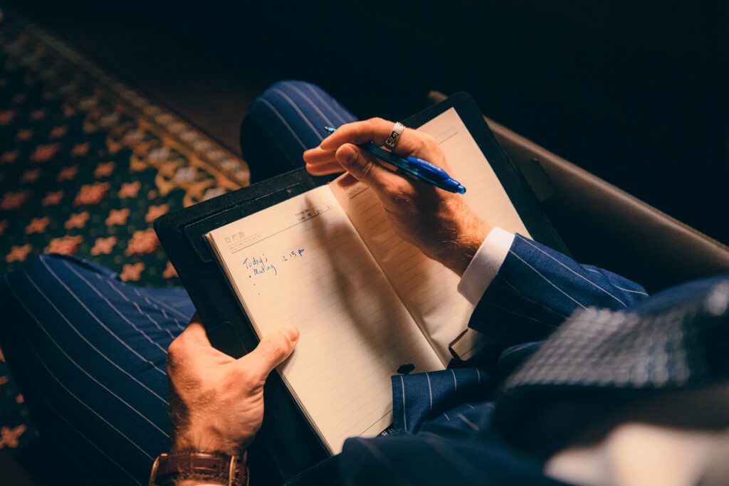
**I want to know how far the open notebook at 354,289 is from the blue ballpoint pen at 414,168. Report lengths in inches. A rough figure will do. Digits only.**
5

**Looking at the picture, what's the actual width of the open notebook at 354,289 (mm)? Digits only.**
265

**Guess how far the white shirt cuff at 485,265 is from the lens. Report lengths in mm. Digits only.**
413

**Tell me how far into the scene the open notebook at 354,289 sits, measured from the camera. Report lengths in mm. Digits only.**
413

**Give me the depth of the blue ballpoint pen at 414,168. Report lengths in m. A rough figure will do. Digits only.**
0.41

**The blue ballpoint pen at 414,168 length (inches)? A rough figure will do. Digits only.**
5

